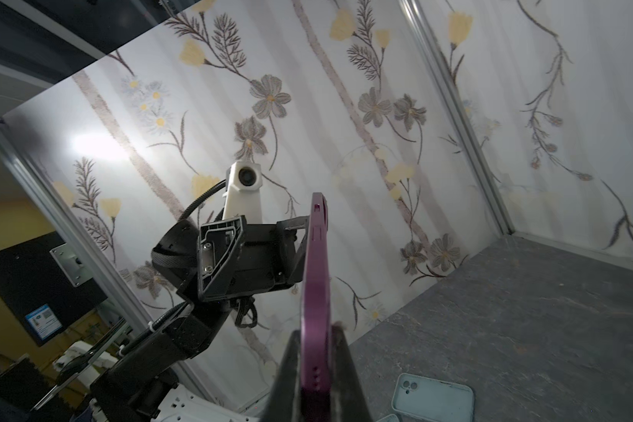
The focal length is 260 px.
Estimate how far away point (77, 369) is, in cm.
67.7
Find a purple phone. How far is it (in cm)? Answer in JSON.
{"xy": [315, 295], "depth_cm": 8.0}
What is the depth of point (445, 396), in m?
0.501
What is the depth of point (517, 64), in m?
0.563
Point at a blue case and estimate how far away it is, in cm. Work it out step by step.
Location: (438, 402)
Endpoints: (395, 390), (472, 411)
Size in the image = √((472 - 395)² + (411 - 390)²) = 80 px
Real size ≈ 14.7 cm
Depth = focal length · real size / size in the image = 260 · 14.7 / 80 = 47.8 cm
